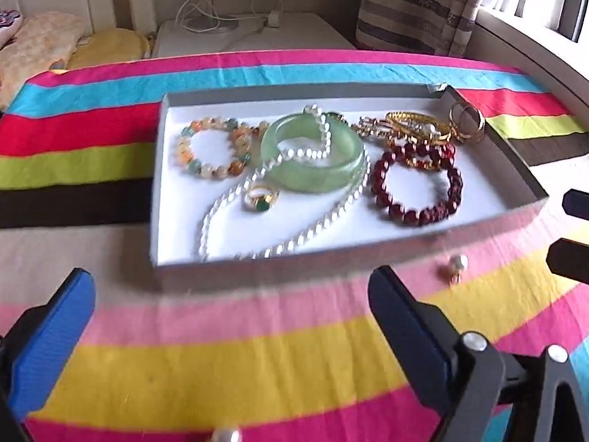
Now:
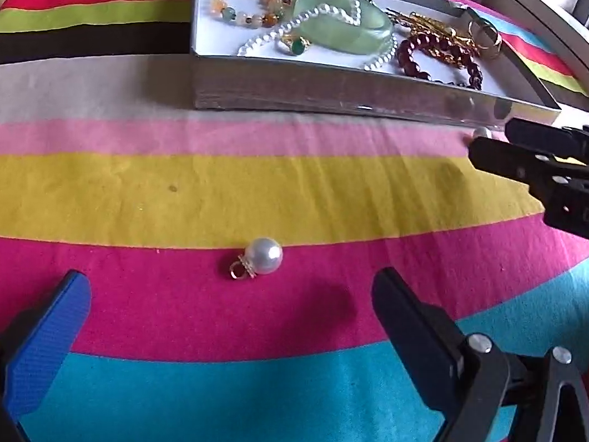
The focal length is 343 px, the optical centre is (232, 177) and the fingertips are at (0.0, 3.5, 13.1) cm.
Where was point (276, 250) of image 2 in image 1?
[236, 436]
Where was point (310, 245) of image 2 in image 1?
[268, 423]
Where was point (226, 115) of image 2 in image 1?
[195, 297]
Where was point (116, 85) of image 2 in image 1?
[94, 266]
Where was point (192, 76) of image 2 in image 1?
[155, 276]
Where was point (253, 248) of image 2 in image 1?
[217, 437]
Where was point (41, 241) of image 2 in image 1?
[50, 422]
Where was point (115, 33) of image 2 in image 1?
[88, 194]
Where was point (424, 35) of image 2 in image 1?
[400, 146]
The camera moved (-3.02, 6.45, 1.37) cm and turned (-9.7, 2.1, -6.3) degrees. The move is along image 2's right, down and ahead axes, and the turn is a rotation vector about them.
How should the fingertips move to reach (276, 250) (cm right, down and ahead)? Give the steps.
Match in image 1: (236, 436)
Lens distortion: too large to triangulate
Estimated depth ≈ 12.0 cm
Right of the camera = (x − centre x) × depth / focal length = (276 − 232) × 12.0 / 343 = 1.5 cm
Down from the camera = (y − centre y) × depth / focal length = (250 − 177) × 12.0 / 343 = 2.6 cm
Offset = (right, down, depth) − fingertips = (1.5, 2.6, 12.0) − (0.0, 3.5, 13.1) = (1.5, -0.9, -1.1) cm
Between the fingers? maybe
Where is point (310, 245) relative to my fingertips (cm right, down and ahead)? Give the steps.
Match in image 1: (268, 423)
Lens distortion: too large to triangulate
Estimated depth ≈ 13.3 cm
Right of the camera = (x − centre x) × depth / focal length = (310 − 232) × 13.3 / 343 = 3.0 cm
Down from the camera = (y − centre y) × depth / focal length = (245 − 177) × 13.3 / 343 = 2.6 cm
Offset = (right, down, depth) − fingertips = (3.0, 2.6, 13.3) − (0.0, 3.5, 13.1) = (3.0, -0.9, 0.2) cm
Between the fingers? maybe
